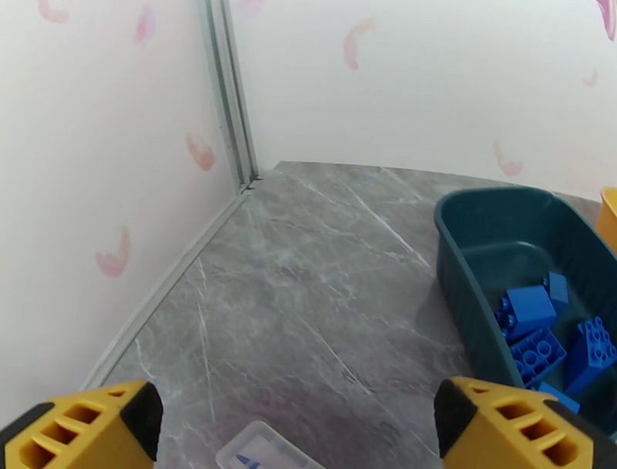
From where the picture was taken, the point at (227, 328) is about 0.257 metres away.
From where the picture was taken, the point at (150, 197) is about 0.355 metres away.
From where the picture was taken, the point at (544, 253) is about 0.259 metres away.
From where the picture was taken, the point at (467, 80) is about 0.336 metres away.
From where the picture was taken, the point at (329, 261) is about 0.309 metres away.
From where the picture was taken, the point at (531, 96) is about 0.307 metres away.
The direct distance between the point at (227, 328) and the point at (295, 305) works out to 0.060 metres.
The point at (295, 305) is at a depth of 0.270 metres.
